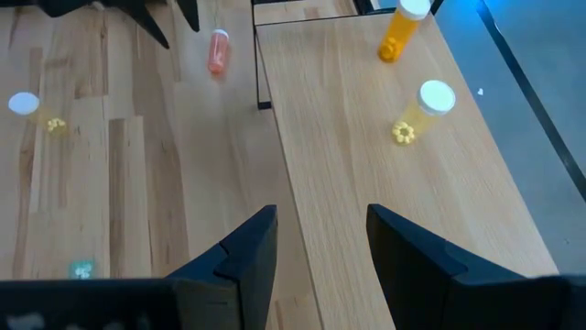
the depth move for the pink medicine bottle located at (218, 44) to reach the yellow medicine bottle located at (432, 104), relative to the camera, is closer
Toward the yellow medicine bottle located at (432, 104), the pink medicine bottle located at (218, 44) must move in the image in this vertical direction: down.
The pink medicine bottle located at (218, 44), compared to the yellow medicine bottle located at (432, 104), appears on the left side in the image.
